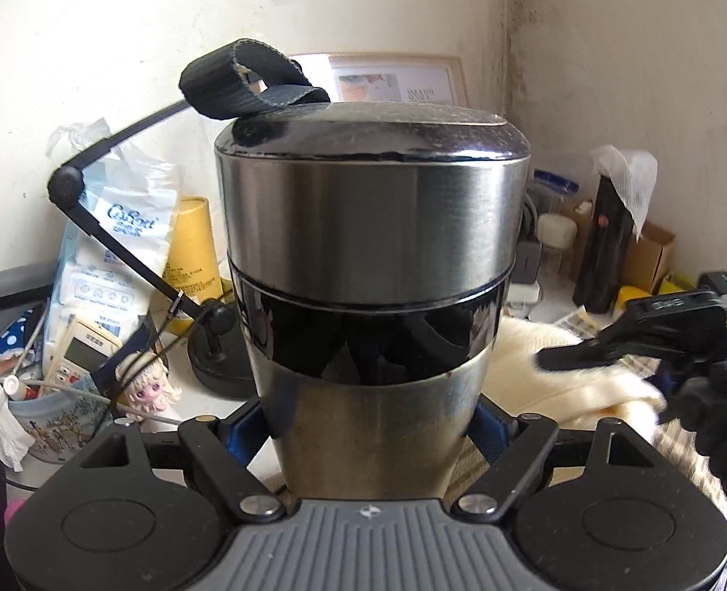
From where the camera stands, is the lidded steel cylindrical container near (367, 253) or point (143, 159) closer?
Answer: The lidded steel cylindrical container near (367, 253).
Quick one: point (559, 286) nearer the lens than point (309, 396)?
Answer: Nope.
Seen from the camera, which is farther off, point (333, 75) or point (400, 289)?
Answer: Point (333, 75).
